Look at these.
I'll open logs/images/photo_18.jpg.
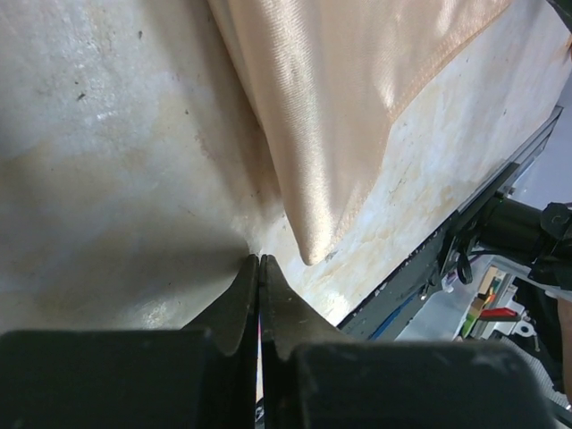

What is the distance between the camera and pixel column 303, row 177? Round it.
12 cm

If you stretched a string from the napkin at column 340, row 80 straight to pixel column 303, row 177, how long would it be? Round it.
4 cm

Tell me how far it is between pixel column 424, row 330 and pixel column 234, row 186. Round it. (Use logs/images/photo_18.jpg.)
48 cm

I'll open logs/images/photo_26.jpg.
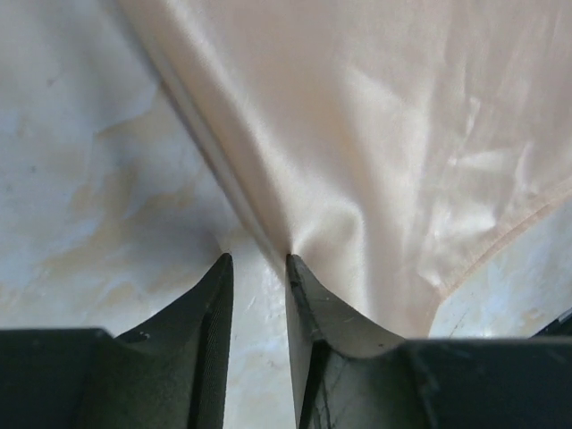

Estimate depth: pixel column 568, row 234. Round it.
32 cm

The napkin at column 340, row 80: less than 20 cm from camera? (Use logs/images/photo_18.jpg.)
yes

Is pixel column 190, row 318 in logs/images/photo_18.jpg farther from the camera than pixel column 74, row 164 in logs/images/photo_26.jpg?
yes

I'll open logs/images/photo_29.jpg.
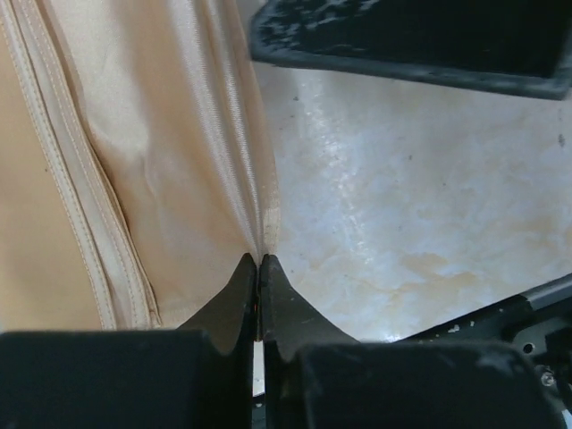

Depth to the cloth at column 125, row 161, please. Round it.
18 cm

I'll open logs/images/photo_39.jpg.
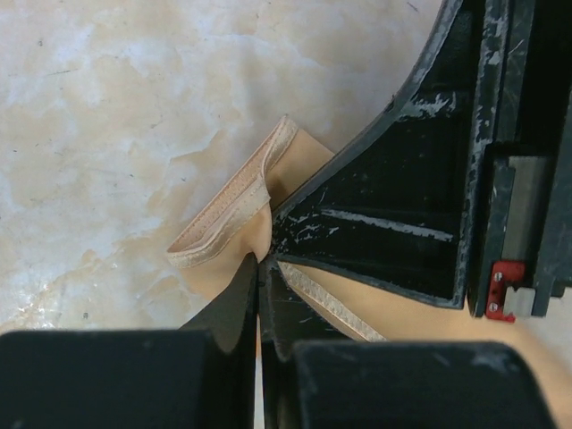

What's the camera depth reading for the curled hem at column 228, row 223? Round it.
15 cm

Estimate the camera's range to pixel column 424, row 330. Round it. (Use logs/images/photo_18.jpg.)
52 cm

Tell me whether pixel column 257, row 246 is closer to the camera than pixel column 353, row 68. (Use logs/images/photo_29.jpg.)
no

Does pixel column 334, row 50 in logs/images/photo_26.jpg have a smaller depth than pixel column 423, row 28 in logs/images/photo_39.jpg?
yes

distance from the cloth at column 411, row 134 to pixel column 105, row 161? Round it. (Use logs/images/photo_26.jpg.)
13 cm

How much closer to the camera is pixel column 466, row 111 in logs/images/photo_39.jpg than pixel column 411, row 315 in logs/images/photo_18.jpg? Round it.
30 cm

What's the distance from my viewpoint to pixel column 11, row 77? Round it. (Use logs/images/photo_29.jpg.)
17 cm

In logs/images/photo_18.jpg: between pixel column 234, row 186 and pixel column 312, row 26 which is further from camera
pixel column 234, row 186

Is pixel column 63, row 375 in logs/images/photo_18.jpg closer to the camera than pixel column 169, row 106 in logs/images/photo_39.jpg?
yes

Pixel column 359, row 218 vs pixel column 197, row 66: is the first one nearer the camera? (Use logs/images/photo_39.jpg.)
yes

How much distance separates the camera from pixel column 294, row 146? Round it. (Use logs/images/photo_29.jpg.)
21 cm

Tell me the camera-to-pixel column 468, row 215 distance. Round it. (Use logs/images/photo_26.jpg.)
22 cm

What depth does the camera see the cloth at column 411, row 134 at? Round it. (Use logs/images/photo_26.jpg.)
17 cm

